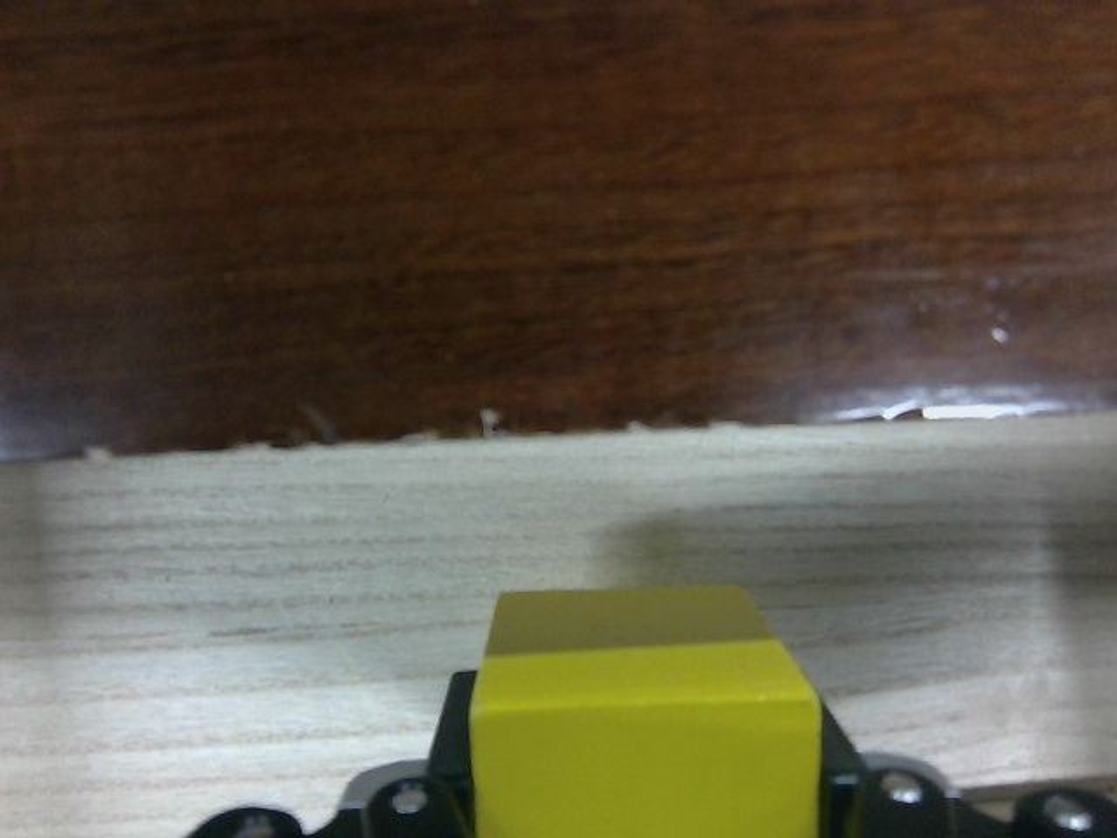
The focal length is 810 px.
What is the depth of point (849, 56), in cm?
9.8
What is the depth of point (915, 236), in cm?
10.1
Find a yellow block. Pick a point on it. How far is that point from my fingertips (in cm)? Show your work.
Where the fingertips would meet: pixel (625, 711), depth ≈ 16.0 cm
Yellow block: pixel (637, 714), depth ≈ 11.1 cm
Ahead = object depth − fingertip depth = 11.1 − 16.0 = -4.9 cm
Right of the fingertips ≈ -0.2 cm
Down from the fingertips ≈ -1.8 cm
Straight-line distance = √(ahead² + right² + down²) = √((-4.9)² + (-0.2)² + (-1.8)²) = 5.2 cm
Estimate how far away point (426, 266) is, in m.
0.097
